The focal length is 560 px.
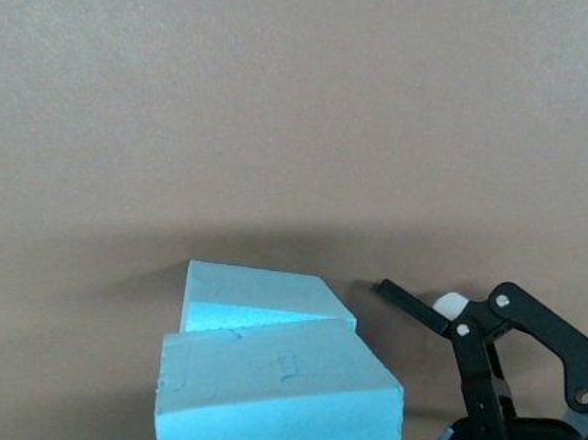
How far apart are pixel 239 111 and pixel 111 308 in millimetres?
100

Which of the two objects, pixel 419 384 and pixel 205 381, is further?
pixel 419 384

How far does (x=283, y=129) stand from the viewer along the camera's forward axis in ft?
0.80

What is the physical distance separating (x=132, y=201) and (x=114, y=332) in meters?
0.06

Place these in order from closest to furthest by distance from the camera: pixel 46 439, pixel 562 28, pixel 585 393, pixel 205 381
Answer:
1. pixel 205 381
2. pixel 585 393
3. pixel 46 439
4. pixel 562 28

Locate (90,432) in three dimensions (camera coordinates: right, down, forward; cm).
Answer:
(-9.2, 9.6, 24.6)

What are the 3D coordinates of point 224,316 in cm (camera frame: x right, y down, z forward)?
(-2.3, 3.2, 18.5)

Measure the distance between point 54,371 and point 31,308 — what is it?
30 millimetres

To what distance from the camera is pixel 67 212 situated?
23.0 centimetres

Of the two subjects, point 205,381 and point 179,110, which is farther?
point 179,110

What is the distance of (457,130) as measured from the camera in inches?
10.23

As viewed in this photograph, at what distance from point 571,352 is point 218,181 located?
0.525ft

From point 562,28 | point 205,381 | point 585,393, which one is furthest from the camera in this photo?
point 562,28

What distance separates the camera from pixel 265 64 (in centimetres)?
23.8

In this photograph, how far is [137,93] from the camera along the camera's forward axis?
229mm

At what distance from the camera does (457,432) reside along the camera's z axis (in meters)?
0.22

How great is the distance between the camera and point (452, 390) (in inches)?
11.14

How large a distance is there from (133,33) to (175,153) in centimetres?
4.9

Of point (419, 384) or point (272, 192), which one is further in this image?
point (419, 384)

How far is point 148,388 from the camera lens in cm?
24.8

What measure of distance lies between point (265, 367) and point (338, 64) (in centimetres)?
14.6

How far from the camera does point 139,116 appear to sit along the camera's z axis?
0.756ft

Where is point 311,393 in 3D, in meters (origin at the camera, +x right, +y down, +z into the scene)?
(0.004, 0.041, 0.129)
